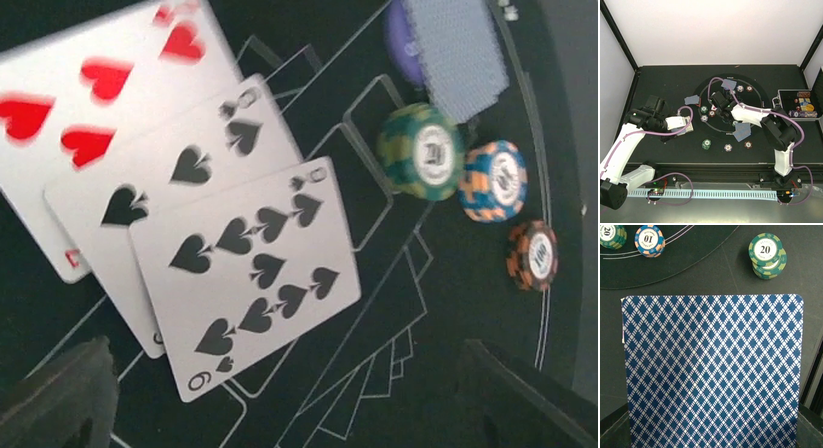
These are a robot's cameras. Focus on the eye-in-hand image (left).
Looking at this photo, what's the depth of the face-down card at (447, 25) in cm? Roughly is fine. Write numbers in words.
Twenty-three centimetres.
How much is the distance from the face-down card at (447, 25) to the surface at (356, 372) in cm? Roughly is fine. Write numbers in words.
Seventeen centimetres.
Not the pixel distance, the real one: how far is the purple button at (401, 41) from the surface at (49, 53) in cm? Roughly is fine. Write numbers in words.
Fifteen centimetres.
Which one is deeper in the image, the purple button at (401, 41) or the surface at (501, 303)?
The surface at (501, 303).
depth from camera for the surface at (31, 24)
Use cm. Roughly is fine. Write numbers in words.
Twelve centimetres.
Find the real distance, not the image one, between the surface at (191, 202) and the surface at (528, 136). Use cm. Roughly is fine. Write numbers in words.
Twenty-three centimetres.
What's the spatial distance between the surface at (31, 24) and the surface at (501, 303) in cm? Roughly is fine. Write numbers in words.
Twenty-six centimetres.
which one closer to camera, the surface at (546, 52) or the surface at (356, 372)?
The surface at (356, 372).
